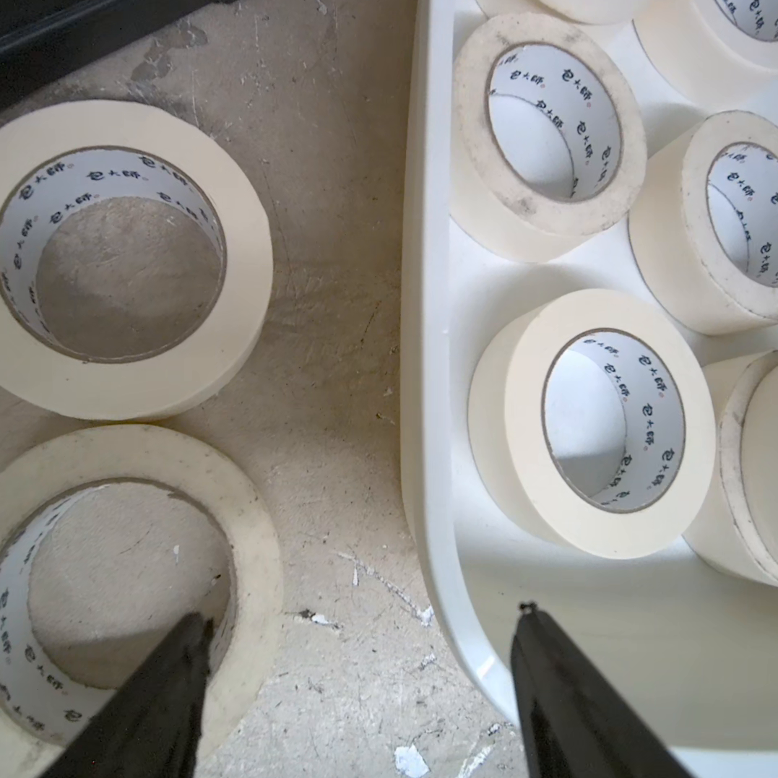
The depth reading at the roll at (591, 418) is 26.6 centimeters.
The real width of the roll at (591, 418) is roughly 12.1 centimeters.
